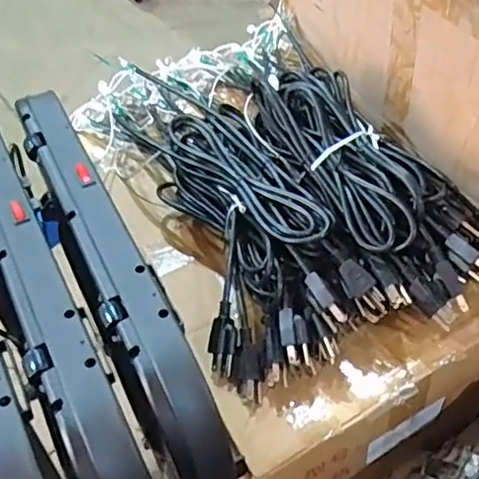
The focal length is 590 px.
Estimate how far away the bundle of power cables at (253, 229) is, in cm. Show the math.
Endpoints: (128, 66), (257, 398)
Real span ≈ 37.7 cm
Apparent span = √((257 − 128)² + (398 − 66)²) = 356 px
Distance = focal length × real span / apparent span = 590 × 37.7 / 356 = 62.5 cm
